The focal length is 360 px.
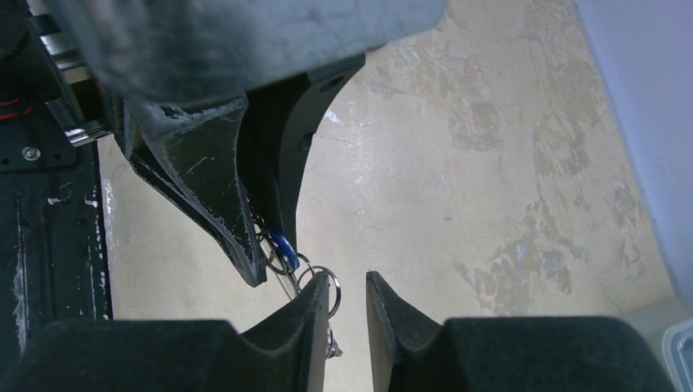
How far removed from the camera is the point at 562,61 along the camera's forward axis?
0.553 meters

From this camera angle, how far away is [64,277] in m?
0.324

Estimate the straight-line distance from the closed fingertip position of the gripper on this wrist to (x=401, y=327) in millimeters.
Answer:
74

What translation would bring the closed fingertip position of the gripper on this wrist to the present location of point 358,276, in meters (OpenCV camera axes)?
(0.008, 0.058, 0.249)

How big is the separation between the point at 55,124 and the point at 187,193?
34.8cm

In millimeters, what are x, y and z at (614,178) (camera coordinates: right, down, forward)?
(392, -34, 527)

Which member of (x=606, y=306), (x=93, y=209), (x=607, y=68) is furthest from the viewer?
(x=607, y=68)

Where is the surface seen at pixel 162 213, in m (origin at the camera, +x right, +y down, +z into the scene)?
(-0.195, 0.013, 0.360)

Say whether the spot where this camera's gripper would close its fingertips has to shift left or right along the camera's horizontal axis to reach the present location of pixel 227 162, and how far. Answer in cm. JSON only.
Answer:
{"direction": "left", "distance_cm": 3.4}

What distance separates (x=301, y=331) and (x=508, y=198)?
455 mm

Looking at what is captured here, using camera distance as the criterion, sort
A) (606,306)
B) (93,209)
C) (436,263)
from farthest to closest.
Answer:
(606,306) > (436,263) > (93,209)

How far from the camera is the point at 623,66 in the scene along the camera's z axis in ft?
1.826

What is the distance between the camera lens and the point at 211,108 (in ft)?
0.239

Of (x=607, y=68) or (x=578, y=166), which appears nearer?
(x=578, y=166)

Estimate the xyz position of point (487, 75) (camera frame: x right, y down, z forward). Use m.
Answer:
(0.192, -0.180, 0.506)

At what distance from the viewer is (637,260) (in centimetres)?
50.4

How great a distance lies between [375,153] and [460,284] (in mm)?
188

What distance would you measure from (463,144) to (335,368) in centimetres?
31.6

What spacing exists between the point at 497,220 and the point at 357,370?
0.253 meters

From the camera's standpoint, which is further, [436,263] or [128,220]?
[436,263]

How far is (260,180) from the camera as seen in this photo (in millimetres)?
133

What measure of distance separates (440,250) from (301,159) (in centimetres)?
33.0

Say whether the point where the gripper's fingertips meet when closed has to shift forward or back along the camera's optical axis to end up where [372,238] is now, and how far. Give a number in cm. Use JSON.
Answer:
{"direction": "forward", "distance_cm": 26.2}

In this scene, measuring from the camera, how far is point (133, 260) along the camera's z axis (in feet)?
1.130

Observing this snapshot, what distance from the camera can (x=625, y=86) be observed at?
55.7cm

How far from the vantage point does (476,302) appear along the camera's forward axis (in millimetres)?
426

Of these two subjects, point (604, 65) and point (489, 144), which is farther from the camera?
point (604, 65)
